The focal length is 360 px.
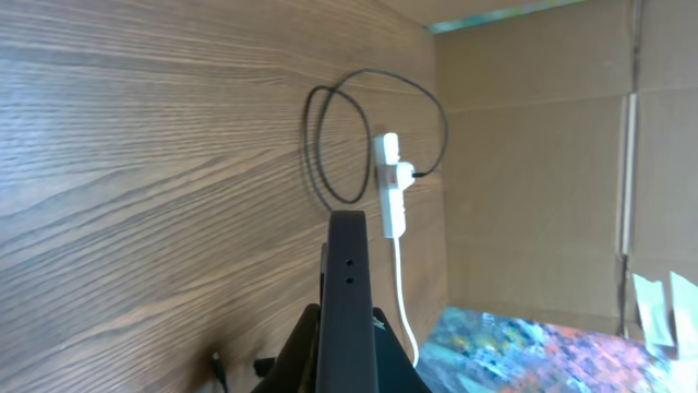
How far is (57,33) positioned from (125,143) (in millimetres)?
89

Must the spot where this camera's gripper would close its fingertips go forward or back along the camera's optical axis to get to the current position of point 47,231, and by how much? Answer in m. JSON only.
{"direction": "forward", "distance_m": 0.159}

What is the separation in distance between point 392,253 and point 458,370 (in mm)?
611

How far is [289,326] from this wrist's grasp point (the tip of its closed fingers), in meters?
0.417

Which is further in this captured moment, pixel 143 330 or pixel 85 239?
pixel 143 330

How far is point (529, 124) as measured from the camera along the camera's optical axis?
89.0 centimetres

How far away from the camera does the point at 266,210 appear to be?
1.448 ft

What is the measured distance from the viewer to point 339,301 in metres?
0.082

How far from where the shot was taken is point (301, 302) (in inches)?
19.64

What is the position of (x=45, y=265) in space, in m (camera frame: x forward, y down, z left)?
(0.253, 0.050, 0.220)

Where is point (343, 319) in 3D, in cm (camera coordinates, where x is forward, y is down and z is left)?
(7.8, 2.7, 0.2)

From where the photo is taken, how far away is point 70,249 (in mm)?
266

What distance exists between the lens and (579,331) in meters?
0.919

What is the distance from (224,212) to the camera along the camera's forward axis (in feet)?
1.267

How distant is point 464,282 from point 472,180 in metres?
0.305

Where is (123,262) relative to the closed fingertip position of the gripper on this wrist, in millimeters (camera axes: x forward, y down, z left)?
(203, 22, 191)

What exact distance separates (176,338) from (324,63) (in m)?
0.416

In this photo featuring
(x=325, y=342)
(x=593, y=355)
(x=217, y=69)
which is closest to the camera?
(x=325, y=342)

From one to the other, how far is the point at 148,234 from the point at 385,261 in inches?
19.29

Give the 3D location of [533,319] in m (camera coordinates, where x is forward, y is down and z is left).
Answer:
(0.968, 0.336, -0.505)

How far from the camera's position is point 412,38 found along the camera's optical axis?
0.840 meters

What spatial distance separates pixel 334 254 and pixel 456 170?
968mm

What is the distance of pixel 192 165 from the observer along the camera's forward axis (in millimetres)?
354

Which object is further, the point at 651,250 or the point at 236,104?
the point at 651,250

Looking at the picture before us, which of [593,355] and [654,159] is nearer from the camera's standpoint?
[654,159]

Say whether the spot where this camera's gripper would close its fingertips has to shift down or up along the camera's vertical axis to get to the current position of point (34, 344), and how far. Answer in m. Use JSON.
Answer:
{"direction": "down", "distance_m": 0.071}

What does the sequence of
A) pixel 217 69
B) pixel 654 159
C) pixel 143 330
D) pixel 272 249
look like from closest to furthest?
pixel 143 330
pixel 217 69
pixel 272 249
pixel 654 159
